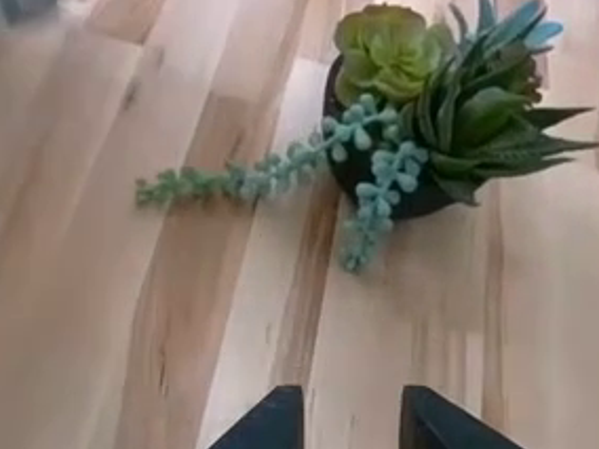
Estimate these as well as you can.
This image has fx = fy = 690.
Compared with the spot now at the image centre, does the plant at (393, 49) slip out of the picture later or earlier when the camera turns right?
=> Later.
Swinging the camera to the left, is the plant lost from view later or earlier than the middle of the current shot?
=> Earlier.
